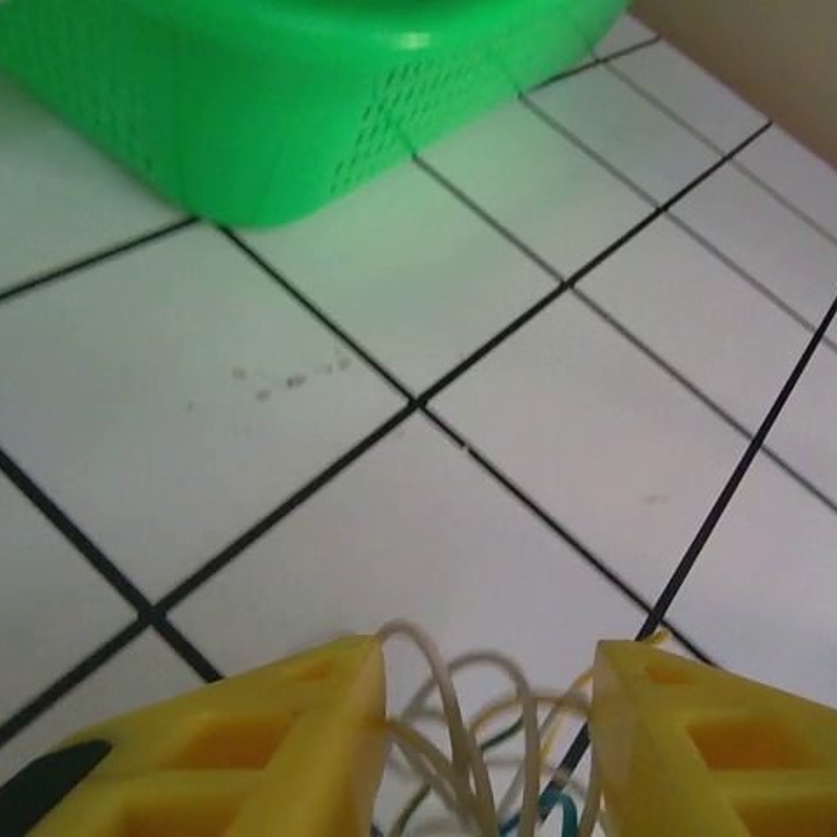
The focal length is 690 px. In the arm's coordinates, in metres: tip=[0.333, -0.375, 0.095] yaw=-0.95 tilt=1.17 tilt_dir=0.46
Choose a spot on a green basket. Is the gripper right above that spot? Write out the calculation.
Green basket: pixel (255, 108)
Spot straight below the gripper: (351, 790)
Error right in the picture ≈ -0.060 m
Error up in the picture ≈ 0.145 m
Picture right, in the arm's axes = (cos(yaw), sin(yaw)) = (cos(-0.95), sin(-0.95)) = (0.582, -0.813)
Picture up, in the arm's axes = (-sin(yaw), cos(yaw)) = (0.813, 0.582)
Move = error right × picture right + error up × picture up = -0.060 × (0.582, -0.813) + 0.145 × (0.813, 0.582) = (0.083, 0.133) m
Goal = tip + move = (0.333, -0.375) + (0.083, 0.133) = (0.416, -0.242) m
Length of the move = √(0.083² + 0.133²) = 0.157 m
Lined up (within 0.02 m)? 0.157 ≥ 0.02, so no
